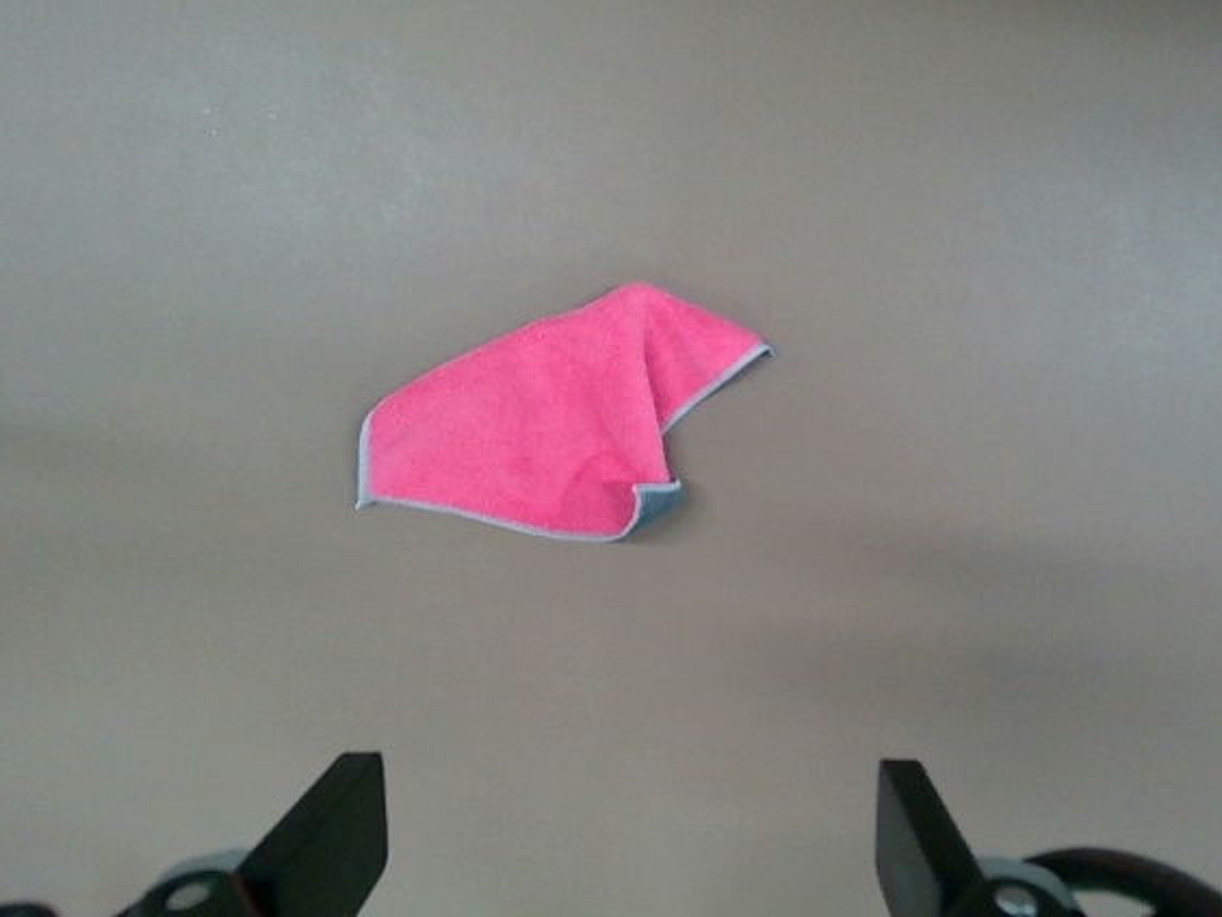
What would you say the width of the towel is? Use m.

0.153 metres

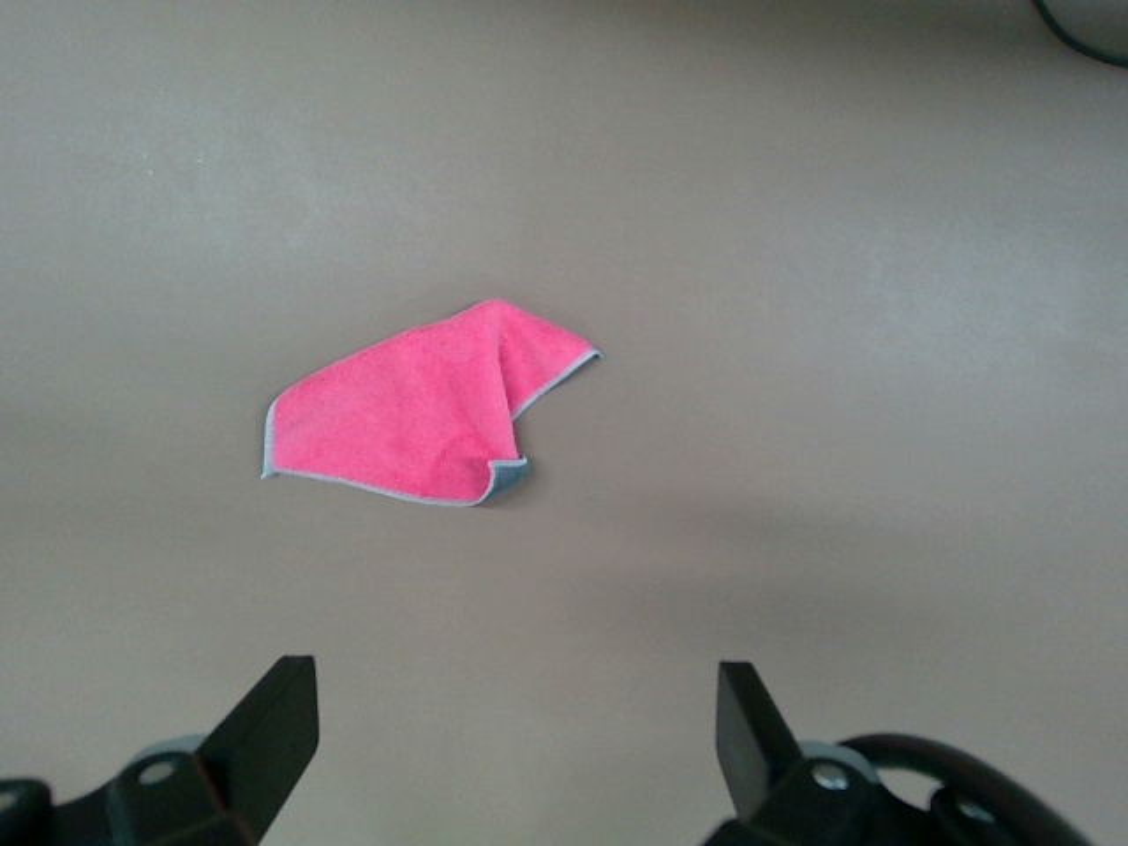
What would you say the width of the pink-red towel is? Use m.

0.152 metres

